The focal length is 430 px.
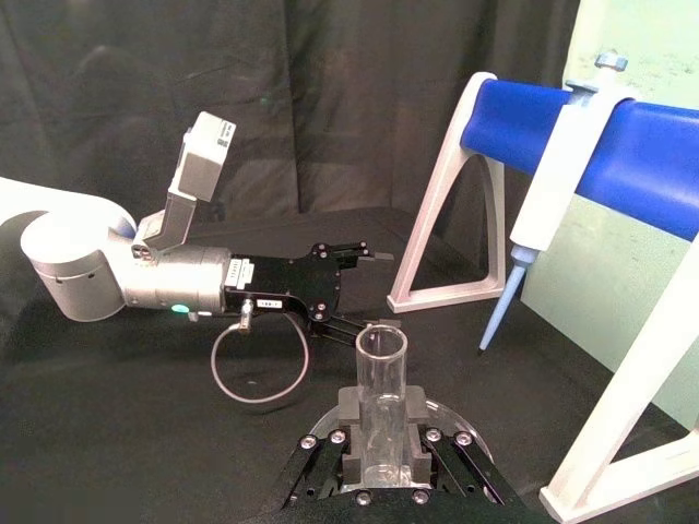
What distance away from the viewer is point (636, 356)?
0.857 ft

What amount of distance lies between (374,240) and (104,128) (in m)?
0.458

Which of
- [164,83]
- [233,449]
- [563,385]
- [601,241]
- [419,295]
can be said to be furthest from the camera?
[601,241]

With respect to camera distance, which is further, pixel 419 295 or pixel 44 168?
pixel 44 168

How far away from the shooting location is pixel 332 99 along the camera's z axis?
2.442 feet

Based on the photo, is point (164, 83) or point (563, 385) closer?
point (563, 385)

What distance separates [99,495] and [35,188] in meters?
0.260

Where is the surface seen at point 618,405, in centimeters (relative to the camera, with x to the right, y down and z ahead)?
(17.1, 9.0, 26.9)

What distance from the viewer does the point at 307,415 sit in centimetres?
38.5

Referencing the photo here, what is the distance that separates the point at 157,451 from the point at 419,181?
2.177ft

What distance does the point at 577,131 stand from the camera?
0.289m

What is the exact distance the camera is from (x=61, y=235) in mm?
326

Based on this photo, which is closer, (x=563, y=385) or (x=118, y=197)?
(x=563, y=385)

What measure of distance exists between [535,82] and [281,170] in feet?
1.586

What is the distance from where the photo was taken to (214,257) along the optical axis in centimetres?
35.8

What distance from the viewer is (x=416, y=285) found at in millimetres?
595

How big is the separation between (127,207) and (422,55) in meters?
0.570

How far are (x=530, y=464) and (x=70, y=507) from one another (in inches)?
13.95

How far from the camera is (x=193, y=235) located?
731 mm

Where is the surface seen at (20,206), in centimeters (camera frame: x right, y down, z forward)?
(-27.0, -4.6, 35.0)

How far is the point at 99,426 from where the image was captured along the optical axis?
1.205ft

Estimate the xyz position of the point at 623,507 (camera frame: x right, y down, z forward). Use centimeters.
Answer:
(20.5, 18.2, 31.8)

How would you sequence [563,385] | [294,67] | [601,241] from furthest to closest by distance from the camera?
[601,241]
[294,67]
[563,385]
